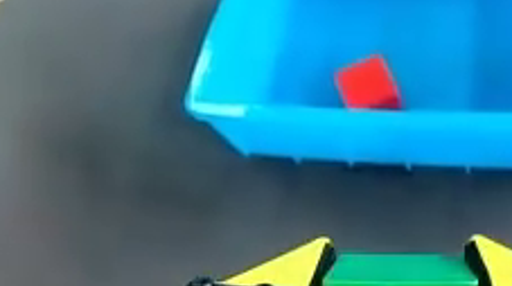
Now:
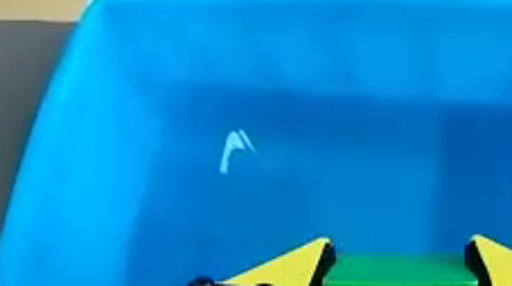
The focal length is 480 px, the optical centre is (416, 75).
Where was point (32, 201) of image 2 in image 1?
[232, 11]
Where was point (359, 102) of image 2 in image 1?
out of view
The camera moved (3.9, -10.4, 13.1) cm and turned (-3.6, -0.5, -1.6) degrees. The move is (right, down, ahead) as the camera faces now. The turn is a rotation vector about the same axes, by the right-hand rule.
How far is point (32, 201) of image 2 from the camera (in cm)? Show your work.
Same point in image 1: (232, 11)
Lens distortion: too large to triangulate
Depth by eye ≈ 13.0 cm
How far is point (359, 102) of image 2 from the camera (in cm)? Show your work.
Same point in image 1: out of view, so can't triangulate
Depth by eye ≈ 20.6 cm
